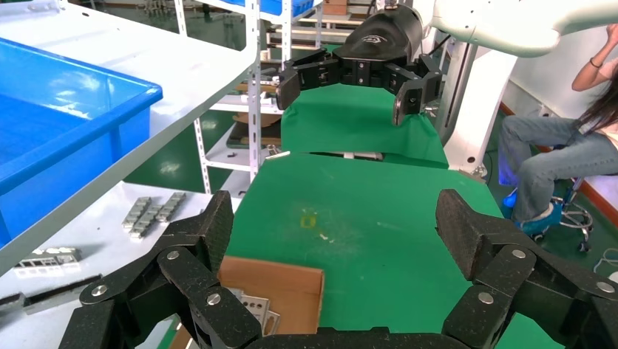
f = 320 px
[request] How far back from the lens is pixel (501, 187)?
[reply] approximately 233.0 cm
[request] i need the depth for pixel (219, 159)
[reply] approximately 174.6 cm
[request] Which object lies further away from the lens, pixel (286, 237) or pixel (44, 97)?
[reply] pixel (286, 237)
[request] how far away is pixel (241, 165) from the camera in this shot
[reply] approximately 169.8 cm
[request] What's the depth of pixel (156, 71) in this frame?
[reply] approximately 56.1 cm
[request] Say the depth of pixel (520, 328).
[reply] approximately 50.2 cm
[request] What distance is there between pixel (44, 97) and pixel (156, 71)?
[reply] approximately 17.2 cm
